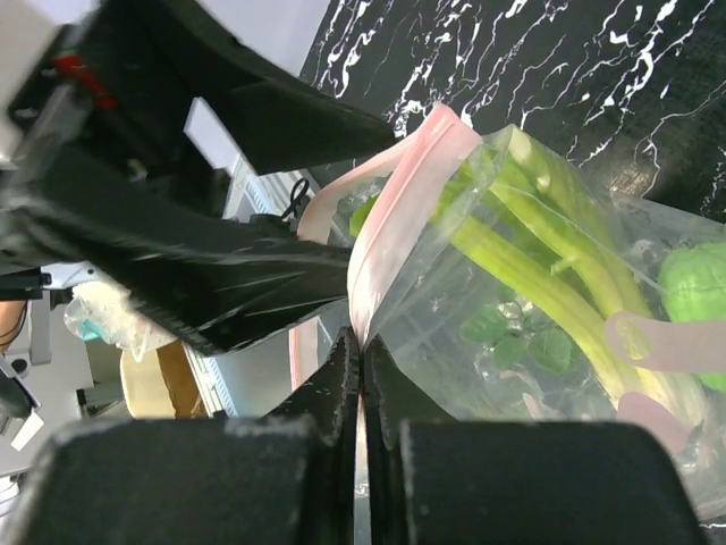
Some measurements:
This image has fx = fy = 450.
Question: Depth of point column 693, row 237 from the viewer?
Answer: about 33 centimeters

Question: Between point column 513, row 73 and point column 263, row 89, what's the distance?
Answer: about 33 centimeters

Question: For point column 439, row 76 and point column 157, row 189, whose distance to the camera is larger?
Answer: point column 439, row 76

Question: I want to know how far point column 301, row 179 is from the camera.
Answer: about 67 centimeters

Question: which is nearer, point column 152, row 77 or point column 513, row 73
Answer: point column 152, row 77

Question: What's the 3D distance point column 439, row 76 to point column 152, row 77?
Answer: about 39 centimeters

Question: How far from the camera would you say point column 263, row 89 is?
Answer: about 19 centimeters

